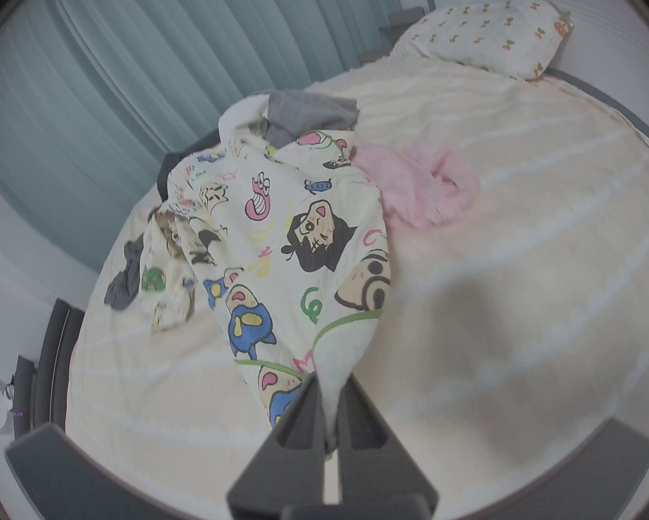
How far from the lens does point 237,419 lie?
0.129m

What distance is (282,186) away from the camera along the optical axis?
0.520 feet

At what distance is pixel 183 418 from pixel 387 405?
0.649 feet

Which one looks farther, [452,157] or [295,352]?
[452,157]

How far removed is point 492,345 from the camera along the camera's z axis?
0.099m

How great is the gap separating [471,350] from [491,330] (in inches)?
0.76

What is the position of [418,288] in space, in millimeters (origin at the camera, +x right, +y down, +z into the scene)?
(67, 20, 135)

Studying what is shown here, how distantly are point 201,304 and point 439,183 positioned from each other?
0.286 meters

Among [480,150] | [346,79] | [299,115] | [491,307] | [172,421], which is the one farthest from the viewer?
[346,79]

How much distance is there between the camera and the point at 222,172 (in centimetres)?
20.8

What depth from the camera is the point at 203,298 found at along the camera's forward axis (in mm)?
222

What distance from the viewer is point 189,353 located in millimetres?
181

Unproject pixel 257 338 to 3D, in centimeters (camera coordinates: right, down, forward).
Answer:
(-4.3, 5.0, 12.0)

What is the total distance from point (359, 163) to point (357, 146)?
0.057 metres

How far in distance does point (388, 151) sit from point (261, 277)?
0.209m

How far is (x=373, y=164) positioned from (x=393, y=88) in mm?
341

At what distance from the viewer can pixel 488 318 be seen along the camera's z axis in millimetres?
107

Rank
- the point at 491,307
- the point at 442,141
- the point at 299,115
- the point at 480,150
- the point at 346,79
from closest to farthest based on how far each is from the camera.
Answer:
the point at 491,307 → the point at 480,150 → the point at 442,141 → the point at 299,115 → the point at 346,79

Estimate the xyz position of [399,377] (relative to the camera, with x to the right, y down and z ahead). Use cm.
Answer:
(4.7, 7.3, 11.0)

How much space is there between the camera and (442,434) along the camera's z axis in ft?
0.275

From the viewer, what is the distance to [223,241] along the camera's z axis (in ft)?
0.543

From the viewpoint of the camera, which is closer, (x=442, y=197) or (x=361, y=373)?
(x=361, y=373)

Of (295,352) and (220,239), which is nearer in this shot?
(295,352)
